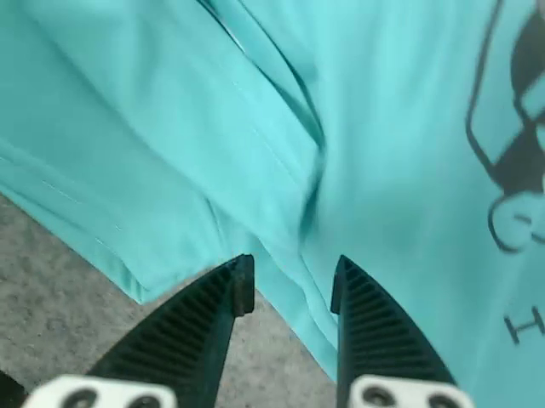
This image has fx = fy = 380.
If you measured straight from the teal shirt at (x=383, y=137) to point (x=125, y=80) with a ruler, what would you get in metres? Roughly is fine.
0.11
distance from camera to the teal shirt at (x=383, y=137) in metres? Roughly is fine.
0.16
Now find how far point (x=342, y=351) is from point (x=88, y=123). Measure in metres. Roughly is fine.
0.14
